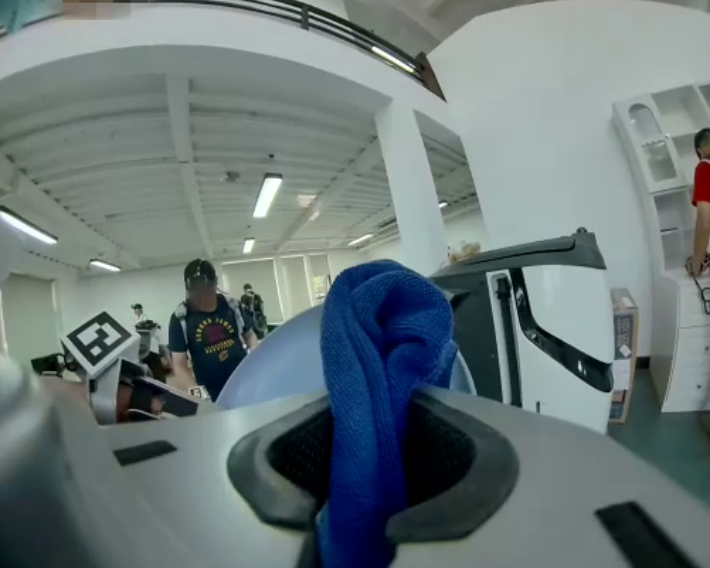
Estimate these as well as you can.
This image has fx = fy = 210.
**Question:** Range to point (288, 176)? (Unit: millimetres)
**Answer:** about 2605 millimetres

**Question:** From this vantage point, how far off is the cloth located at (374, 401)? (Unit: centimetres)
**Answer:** about 7.9 centimetres

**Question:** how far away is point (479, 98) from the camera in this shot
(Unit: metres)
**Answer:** about 1.440 metres

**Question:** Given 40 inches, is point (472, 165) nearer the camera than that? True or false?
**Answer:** false

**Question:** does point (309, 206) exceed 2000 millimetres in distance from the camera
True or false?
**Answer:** true

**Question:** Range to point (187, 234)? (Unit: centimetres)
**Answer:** about 344.2 centimetres

